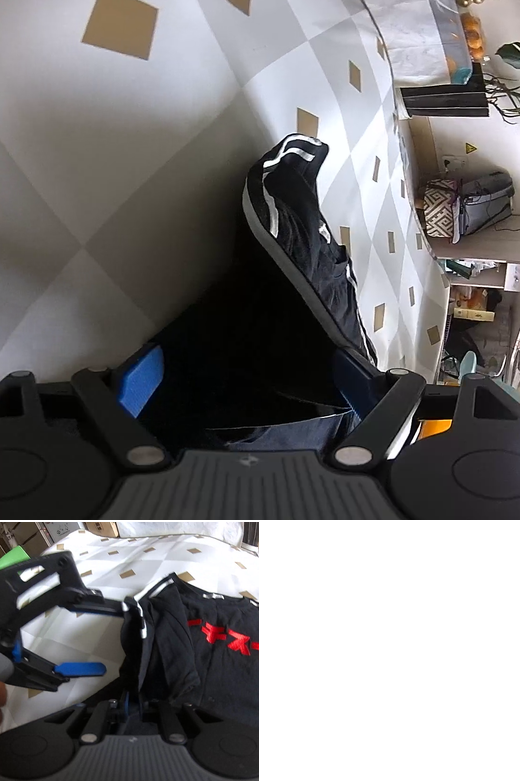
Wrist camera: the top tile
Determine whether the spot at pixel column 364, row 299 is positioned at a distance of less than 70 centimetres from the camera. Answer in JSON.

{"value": true}

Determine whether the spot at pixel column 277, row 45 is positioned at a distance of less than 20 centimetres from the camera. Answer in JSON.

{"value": false}

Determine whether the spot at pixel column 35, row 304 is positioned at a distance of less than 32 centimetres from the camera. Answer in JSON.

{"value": true}

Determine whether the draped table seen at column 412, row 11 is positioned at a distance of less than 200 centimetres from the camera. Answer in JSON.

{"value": true}

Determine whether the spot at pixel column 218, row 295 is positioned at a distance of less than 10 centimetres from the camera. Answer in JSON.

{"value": false}

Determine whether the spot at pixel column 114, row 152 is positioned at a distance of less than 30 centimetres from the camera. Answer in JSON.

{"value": true}

